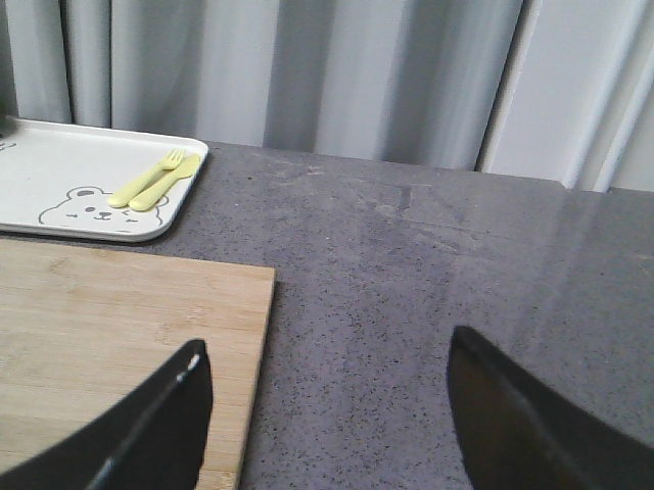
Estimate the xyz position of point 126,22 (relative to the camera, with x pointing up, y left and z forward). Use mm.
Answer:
(277, 260, 668)

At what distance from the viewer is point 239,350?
1.143 feet

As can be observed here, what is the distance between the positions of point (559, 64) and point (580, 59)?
1.08 inches

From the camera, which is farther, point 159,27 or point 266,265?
point 159,27

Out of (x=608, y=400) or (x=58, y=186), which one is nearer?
(x=608, y=400)

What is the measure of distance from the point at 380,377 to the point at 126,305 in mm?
195

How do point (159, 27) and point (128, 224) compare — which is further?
point (159, 27)

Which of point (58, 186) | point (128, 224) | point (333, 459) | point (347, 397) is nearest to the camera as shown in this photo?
point (333, 459)

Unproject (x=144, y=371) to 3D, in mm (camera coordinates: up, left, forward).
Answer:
(-88, 114, 323)

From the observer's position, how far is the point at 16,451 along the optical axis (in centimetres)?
26.7

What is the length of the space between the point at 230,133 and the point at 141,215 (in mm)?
287

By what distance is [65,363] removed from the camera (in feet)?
1.057

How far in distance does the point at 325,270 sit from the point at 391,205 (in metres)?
0.177

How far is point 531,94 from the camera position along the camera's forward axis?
0.698 meters

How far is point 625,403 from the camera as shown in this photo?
37.3 centimetres

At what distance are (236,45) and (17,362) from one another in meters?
0.522

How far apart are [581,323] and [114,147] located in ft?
1.898

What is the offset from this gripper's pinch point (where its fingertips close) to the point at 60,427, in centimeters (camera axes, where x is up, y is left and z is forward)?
(-7.6, 14.9, 16.6)

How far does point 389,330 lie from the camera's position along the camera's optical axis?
1.351ft

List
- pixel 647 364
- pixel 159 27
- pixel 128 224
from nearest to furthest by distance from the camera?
1. pixel 647 364
2. pixel 128 224
3. pixel 159 27

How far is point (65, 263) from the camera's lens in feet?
1.345

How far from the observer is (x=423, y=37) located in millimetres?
691

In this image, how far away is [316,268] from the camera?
0.478m

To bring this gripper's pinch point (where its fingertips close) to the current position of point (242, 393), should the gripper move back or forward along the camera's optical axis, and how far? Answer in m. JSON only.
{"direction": "forward", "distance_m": 0.201}

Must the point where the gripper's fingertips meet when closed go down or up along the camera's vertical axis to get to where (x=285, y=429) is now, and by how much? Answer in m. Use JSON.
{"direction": "down", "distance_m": 0.091}

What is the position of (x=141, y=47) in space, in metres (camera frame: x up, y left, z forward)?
(0.254, 0.249, 0.693)

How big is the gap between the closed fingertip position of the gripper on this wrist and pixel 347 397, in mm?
243
